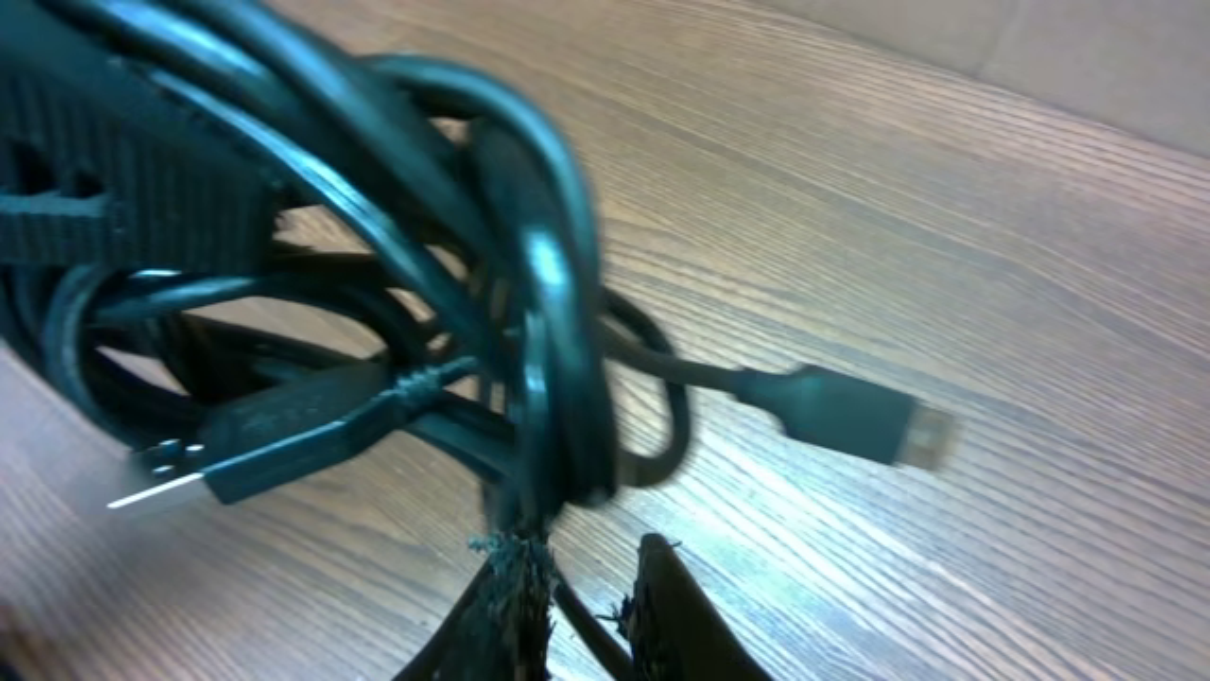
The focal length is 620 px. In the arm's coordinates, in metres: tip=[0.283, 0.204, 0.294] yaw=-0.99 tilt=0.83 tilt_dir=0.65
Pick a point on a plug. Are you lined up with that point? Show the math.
Plug: at (842, 413)
Where the gripper would land if it went straight down: (641, 590)
Gap right in the image ~ 0.044 m
Gap up in the image ~ 0.026 m
Image right, in the arm's axes = (cos(yaw), sin(yaw)) = (cos(-0.99), sin(-0.99)) = (0.549, -0.836)
Image up, in the arm's axes = (-sin(yaw), cos(yaw)) = (0.836, 0.549)
Move = gap right * image right + gap up * image up = 0.044 * (0.549, -0.836) + 0.026 * (0.836, 0.549) = (0.046, -0.023) m
Target = tip + move = (0.283, 0.204) + (0.046, -0.023) = (0.329, 0.181) m
Distance to move = sqrt(0.046**2 + (-0.023)**2) = 0.051 m
Lined up (within 0.02 m)? 0.051 >= 0.02, so no
